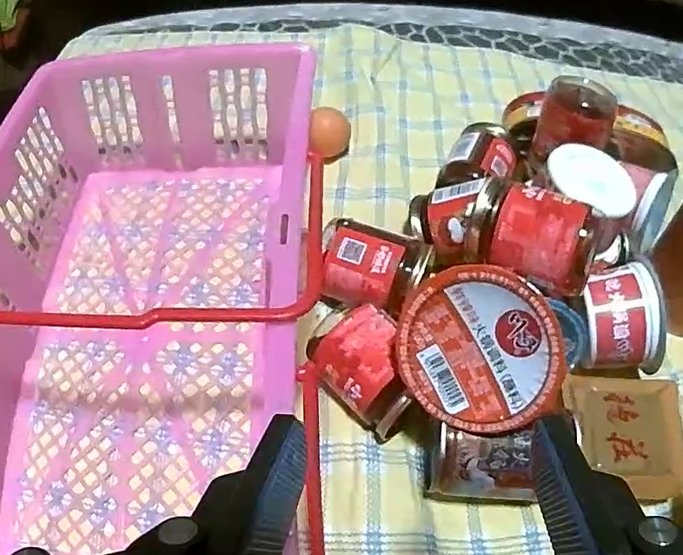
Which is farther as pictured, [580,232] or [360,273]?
[360,273]

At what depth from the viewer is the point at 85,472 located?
25.8 centimetres

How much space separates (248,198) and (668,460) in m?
0.315

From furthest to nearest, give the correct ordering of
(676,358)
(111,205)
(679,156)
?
(679,156) > (111,205) > (676,358)

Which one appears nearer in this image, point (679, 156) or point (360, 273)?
point (360, 273)

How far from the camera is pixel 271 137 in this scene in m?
0.375

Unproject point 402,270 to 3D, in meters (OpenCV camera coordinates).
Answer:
(0.033, -0.004, 0.286)

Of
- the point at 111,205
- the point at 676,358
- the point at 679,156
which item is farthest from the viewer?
the point at 679,156

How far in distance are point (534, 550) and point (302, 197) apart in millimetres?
210

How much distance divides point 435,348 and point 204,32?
448 mm

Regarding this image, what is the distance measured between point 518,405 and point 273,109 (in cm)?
25.4

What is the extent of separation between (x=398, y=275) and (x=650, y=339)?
0.145 m

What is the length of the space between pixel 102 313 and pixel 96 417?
71 mm

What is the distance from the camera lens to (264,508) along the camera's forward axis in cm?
9.2

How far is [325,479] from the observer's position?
0.852 ft

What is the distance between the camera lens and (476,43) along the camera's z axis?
526 millimetres

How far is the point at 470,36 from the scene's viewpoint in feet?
1.753

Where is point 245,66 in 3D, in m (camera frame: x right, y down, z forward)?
(-0.067, -0.140, 0.336)

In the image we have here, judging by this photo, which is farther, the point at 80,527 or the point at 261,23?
the point at 261,23

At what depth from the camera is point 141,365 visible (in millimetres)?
297

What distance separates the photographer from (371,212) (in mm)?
364

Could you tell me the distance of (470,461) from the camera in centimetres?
22.5

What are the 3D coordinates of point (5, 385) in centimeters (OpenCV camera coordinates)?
(-20.4, 6.1, 27.2)
